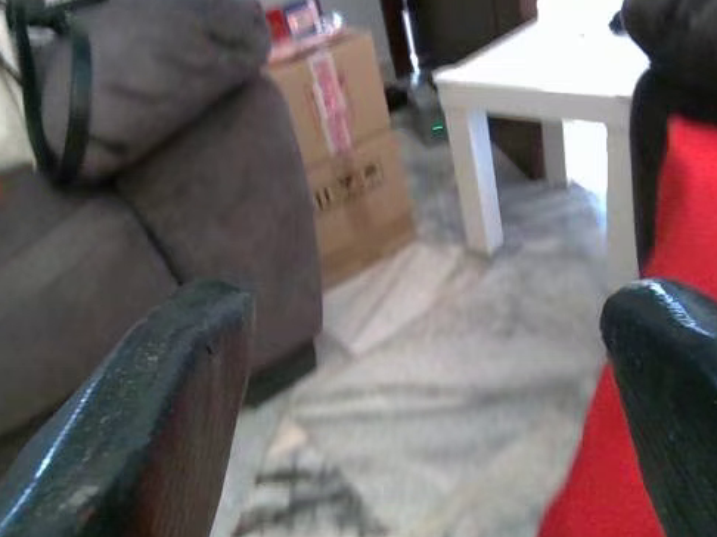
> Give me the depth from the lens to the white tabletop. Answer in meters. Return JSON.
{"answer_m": 0.861}
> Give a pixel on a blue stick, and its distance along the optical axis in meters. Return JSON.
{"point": null, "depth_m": null}
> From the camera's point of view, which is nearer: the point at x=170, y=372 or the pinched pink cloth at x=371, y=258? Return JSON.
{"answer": null}
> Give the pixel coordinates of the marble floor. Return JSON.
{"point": [413, 419]}
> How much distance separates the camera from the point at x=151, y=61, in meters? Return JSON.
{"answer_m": 0.633}
